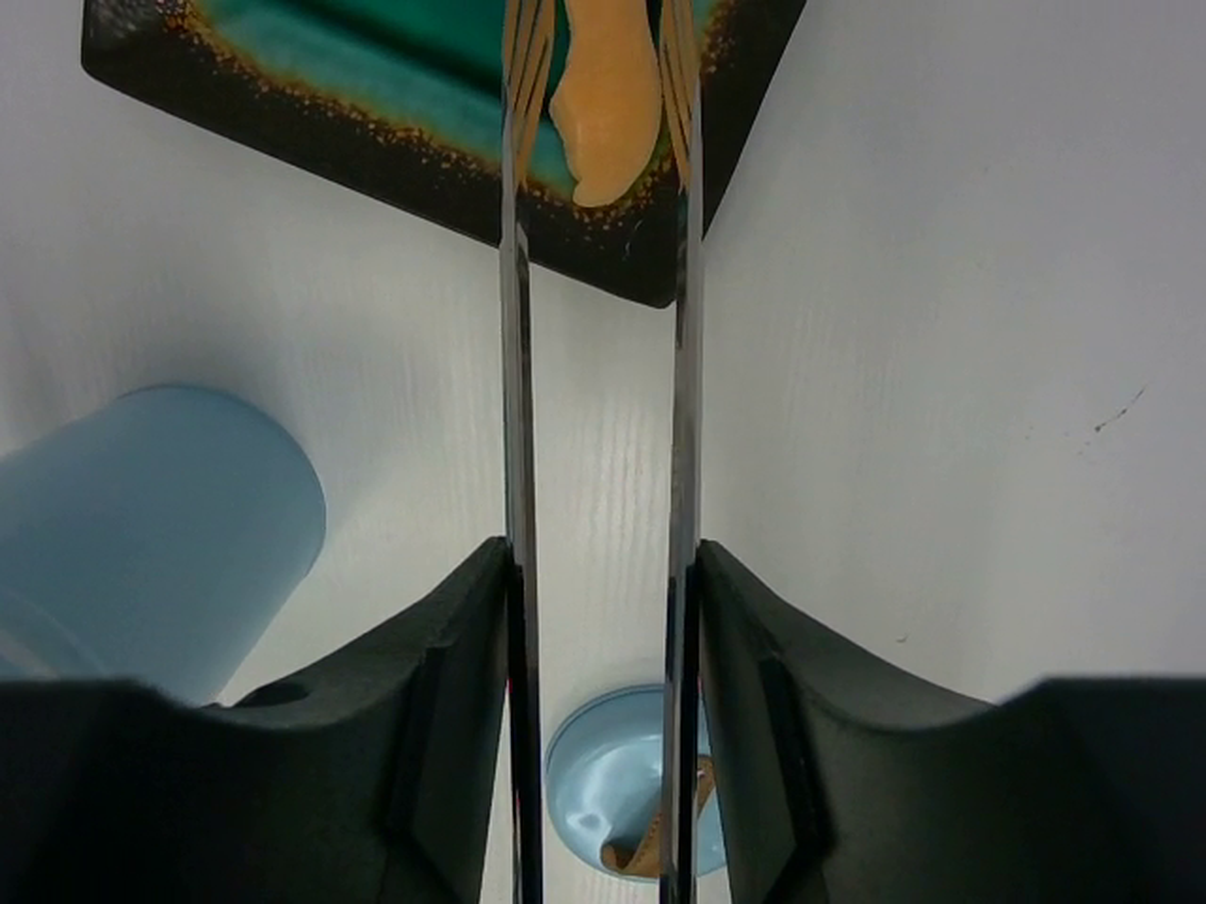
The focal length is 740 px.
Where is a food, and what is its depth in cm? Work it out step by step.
Pixel: (605, 108)
Opposite edges: (551, 103), (660, 103)
Size in the image = 660 - 551 = 109 px
Actual size ≈ 3.5 cm
Depth = focal length × actual size / size in the image = 740 × 3.5 / 109 = 23.8 cm
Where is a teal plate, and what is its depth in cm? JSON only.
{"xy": [366, 93], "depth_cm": 24.0}
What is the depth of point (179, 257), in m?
0.274
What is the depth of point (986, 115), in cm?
25.3
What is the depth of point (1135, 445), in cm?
29.9
